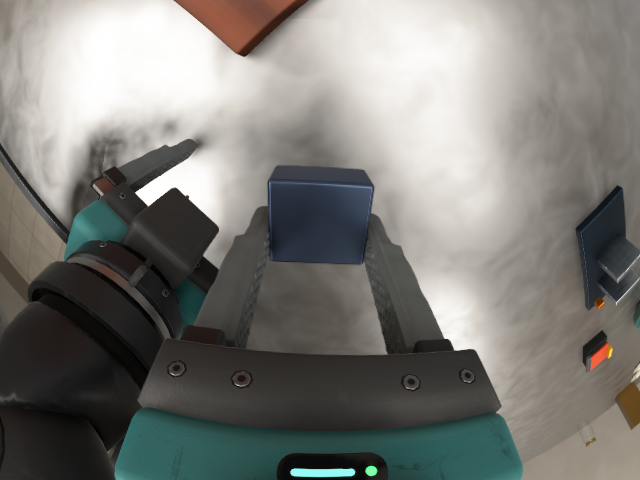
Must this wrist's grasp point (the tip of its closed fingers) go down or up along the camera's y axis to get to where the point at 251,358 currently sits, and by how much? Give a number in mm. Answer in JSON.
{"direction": "down", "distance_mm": 37}

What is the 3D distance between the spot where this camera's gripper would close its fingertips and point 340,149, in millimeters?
85

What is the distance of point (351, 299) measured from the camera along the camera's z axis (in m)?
0.297

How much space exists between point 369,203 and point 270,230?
5.0 centimetres

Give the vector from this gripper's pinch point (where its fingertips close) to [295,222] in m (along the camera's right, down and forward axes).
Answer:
(-0.010, 0.002, -0.033)

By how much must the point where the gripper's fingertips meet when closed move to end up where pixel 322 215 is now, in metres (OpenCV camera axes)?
(0.003, -0.001, -0.034)

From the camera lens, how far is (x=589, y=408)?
650 millimetres

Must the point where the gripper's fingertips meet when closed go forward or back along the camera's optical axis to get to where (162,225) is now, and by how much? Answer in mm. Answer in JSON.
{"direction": "back", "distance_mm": 68}

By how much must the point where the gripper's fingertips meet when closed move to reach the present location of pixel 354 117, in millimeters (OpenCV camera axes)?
(29, -86, 40)

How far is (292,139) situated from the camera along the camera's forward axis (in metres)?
0.218

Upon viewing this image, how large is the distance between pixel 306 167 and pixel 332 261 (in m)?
0.052

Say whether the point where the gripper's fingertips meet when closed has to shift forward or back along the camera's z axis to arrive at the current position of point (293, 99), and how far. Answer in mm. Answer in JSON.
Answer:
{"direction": "forward", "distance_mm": 34}

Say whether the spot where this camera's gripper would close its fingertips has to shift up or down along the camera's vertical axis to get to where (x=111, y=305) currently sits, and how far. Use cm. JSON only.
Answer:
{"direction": "down", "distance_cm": 3.1}

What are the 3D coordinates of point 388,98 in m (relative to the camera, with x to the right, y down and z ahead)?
(0.054, -0.112, 0.200)

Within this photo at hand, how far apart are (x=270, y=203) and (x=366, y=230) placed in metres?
0.048

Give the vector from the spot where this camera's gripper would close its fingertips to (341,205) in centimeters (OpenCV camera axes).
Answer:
(1.2, -0.6, -3.7)

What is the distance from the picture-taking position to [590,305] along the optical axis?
303 mm

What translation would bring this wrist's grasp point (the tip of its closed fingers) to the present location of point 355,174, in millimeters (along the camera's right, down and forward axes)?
(20, -23, -28)

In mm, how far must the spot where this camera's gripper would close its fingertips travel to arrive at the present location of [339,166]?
81

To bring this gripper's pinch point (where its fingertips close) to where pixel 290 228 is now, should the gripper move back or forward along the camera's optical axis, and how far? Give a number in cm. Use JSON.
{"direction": "back", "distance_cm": 3.1}
